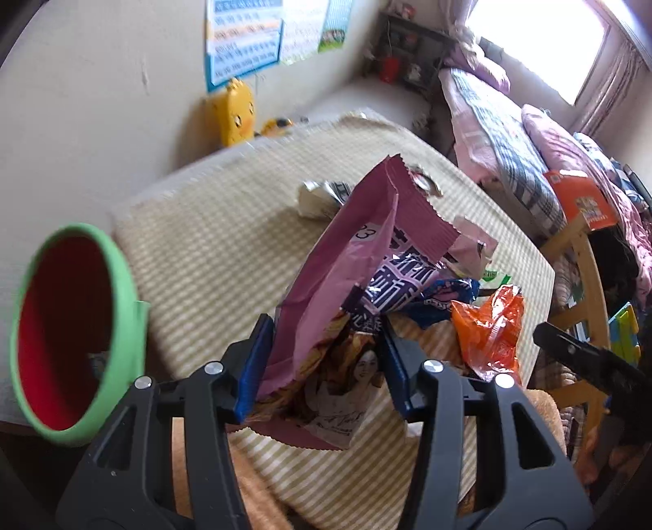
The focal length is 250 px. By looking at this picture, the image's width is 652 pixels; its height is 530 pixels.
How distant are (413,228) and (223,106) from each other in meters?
0.656

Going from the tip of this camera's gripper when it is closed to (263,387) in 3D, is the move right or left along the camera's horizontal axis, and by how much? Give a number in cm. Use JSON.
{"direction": "left", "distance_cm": 2.4}

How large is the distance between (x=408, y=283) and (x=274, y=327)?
62 millimetres

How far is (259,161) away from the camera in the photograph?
0.324 m

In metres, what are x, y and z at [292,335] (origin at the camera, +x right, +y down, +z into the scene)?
(-0.013, 0.032, 0.099)

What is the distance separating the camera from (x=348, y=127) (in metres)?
0.411

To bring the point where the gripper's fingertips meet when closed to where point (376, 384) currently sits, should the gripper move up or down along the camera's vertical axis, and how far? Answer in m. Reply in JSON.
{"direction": "down", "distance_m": 0.019}

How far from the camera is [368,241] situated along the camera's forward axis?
0.322ft

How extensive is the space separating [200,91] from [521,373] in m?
0.871

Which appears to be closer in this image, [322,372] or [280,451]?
[322,372]

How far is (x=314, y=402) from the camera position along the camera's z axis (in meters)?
0.095

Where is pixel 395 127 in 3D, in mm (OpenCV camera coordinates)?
(142, -258, 442)

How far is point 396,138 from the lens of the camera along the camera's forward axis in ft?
1.388

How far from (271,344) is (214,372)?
3.4 cm

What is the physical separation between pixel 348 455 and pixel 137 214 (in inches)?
13.49

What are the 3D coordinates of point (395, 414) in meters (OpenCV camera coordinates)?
(0.065, 0.144, 0.189)

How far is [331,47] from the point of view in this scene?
1045 millimetres

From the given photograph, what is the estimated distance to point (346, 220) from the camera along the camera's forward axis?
11.5 cm

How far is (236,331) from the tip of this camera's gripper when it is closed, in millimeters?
111

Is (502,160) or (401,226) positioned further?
(502,160)

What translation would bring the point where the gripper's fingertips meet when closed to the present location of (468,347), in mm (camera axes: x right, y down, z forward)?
(119, 40, 42)

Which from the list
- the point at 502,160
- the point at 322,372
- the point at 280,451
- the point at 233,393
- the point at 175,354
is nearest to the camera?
the point at 233,393

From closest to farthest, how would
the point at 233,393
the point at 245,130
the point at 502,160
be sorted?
the point at 233,393 < the point at 502,160 < the point at 245,130

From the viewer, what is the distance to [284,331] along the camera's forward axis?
102mm

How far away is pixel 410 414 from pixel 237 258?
218mm

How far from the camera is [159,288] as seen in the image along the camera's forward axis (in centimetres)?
20.7

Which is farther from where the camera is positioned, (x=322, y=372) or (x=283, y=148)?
(x=283, y=148)
